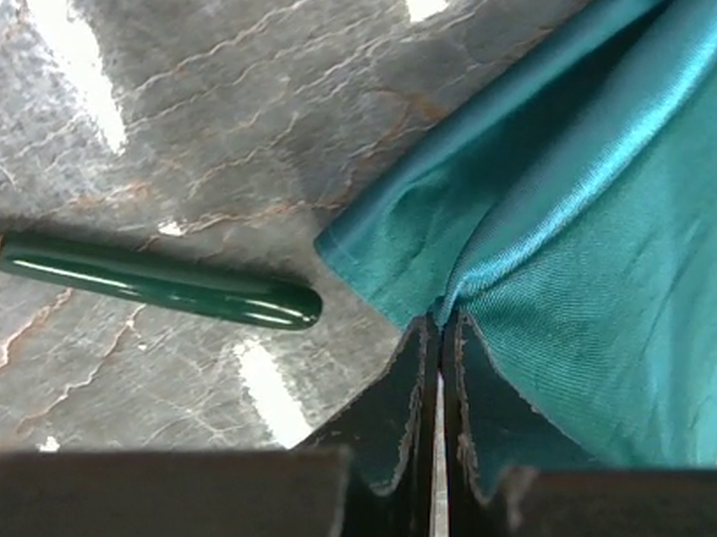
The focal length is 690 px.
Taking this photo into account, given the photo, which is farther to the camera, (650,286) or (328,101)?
(650,286)

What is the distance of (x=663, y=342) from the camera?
0.257m

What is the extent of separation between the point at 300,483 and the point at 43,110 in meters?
0.155

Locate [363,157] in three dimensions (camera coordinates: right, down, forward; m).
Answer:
(0.002, -0.031, 0.191)

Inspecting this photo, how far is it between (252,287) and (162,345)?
0.117ft

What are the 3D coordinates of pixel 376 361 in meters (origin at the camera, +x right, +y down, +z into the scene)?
(0.006, 0.032, 0.238)

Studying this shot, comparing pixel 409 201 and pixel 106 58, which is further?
pixel 409 201

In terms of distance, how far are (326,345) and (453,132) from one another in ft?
0.273

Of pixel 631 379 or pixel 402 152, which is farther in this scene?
pixel 631 379

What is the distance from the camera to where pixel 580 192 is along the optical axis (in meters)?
0.188

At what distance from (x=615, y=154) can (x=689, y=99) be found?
0.034m

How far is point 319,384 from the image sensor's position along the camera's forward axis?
238mm

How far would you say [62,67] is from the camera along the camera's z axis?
0.161 meters

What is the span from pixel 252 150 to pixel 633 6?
0.357 ft

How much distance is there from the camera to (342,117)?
182mm

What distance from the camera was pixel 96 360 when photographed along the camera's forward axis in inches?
8.28

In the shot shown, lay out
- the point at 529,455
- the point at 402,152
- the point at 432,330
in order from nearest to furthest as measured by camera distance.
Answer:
the point at 529,455, the point at 432,330, the point at 402,152

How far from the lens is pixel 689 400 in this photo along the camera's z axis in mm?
285

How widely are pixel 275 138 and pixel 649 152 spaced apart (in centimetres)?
11.3

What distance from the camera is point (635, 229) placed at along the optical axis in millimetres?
219

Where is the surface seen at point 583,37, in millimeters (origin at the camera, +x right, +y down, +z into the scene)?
(61, -62, 178)

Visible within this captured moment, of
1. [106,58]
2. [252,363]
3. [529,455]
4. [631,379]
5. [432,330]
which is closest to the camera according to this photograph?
[529,455]

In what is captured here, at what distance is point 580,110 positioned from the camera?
0.190 meters
